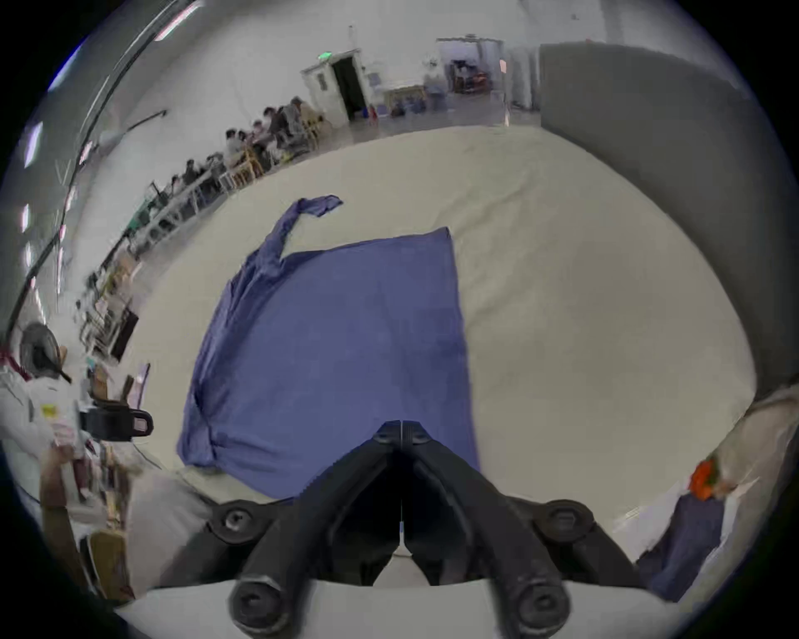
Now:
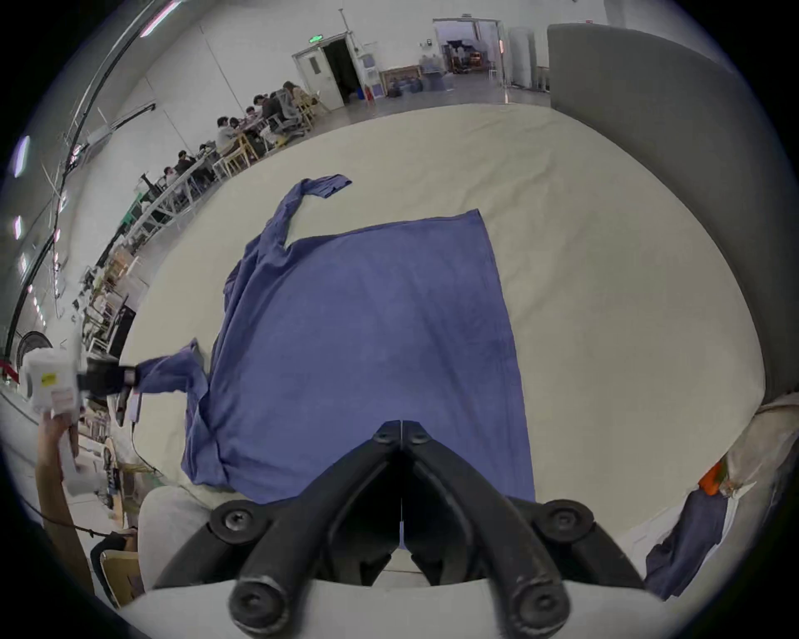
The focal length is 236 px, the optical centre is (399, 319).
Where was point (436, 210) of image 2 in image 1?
[413, 229]
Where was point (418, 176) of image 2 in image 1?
[401, 198]
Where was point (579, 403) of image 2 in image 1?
[530, 400]
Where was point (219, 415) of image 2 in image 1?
[213, 404]
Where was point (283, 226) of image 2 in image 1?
[279, 241]
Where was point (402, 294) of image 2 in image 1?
[374, 302]
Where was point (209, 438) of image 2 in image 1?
[201, 423]
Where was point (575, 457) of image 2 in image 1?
[526, 451]
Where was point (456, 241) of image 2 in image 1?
[427, 256]
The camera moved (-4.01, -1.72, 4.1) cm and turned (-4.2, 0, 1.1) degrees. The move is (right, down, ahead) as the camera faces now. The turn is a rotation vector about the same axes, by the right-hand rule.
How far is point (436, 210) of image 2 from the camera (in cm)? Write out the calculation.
In image 1: (413, 229)
Lens distortion: too large to triangulate
Depth by eye ≈ 36.9 cm
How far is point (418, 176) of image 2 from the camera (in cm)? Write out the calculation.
In image 1: (401, 198)
Lens distortion: too large to triangulate
Depth by eye ≈ 44.4 cm
